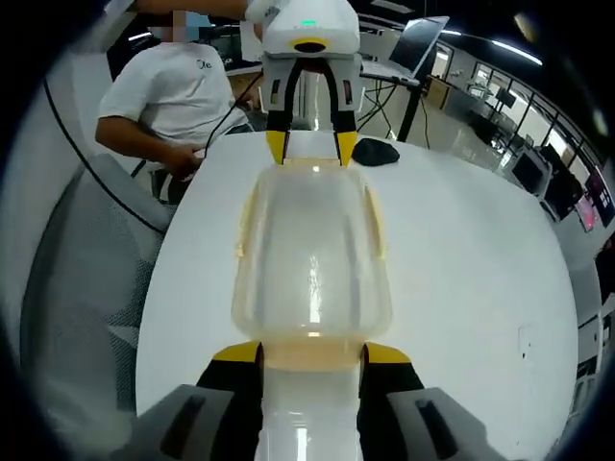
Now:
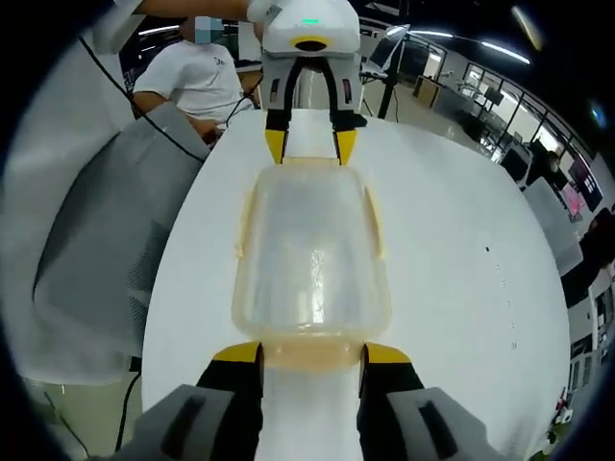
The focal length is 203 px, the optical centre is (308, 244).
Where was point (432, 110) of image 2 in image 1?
[443, 112]
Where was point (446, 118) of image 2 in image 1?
[457, 120]
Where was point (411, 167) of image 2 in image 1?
[461, 242]
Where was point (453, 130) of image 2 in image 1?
[463, 131]
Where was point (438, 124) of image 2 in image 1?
[449, 126]
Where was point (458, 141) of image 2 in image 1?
[471, 146]
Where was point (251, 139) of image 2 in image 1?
[226, 198]
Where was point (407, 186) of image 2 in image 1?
[458, 287]
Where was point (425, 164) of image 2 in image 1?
[475, 230]
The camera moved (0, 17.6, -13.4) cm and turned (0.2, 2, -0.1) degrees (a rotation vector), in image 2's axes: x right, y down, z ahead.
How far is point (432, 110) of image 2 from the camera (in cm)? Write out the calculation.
Match in image 1: (443, 112)
Lens distortion: too large to triangulate
Estimated depth ≈ 319.7 cm
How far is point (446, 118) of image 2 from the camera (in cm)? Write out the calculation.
Match in image 1: (457, 120)
Lens distortion: too large to triangulate
Estimated depth ≈ 310.3 cm
